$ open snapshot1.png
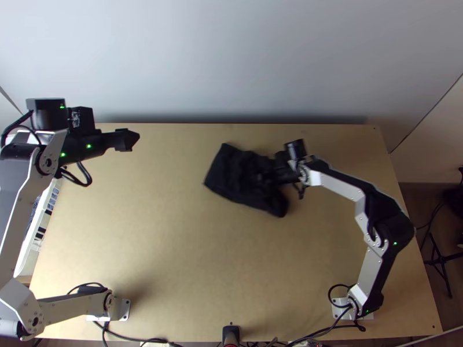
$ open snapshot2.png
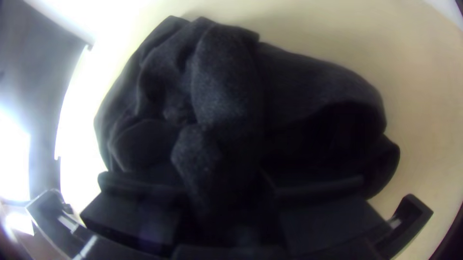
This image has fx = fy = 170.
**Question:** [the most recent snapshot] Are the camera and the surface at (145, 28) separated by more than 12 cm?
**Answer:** Yes.

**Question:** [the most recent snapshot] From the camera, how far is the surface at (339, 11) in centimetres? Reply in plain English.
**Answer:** The camera is 9.5 cm from the surface at (339, 11).

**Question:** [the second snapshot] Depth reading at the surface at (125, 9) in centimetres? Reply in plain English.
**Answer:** The surface at (125, 9) sits about 24.0 cm away.

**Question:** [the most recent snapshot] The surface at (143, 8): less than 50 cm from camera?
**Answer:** Yes.

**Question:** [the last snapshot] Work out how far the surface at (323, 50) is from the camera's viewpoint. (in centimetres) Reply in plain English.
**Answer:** Roughly 9.5 cm from the viewpoint.

